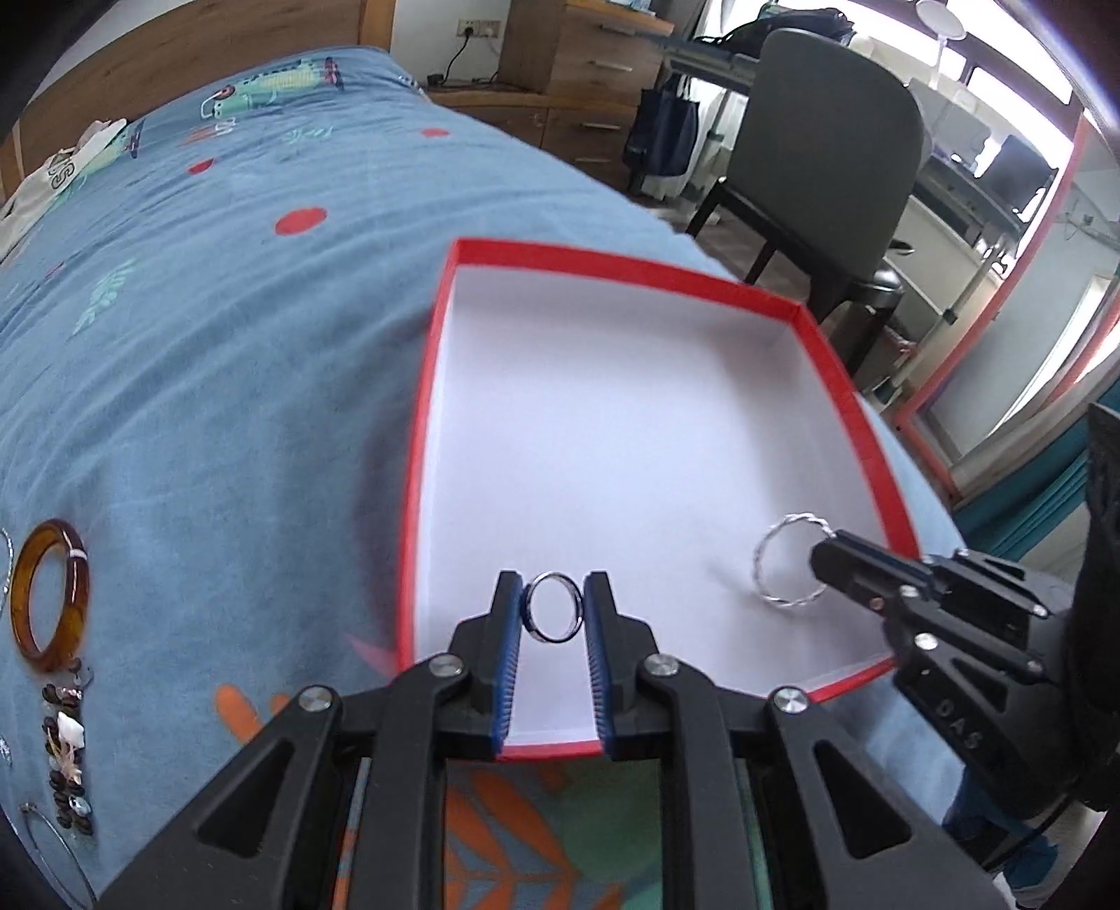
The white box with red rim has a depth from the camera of 192 mm.
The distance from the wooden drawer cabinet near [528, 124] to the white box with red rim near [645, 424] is 1493 mm.
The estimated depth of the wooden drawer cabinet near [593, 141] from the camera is 1274 mm.
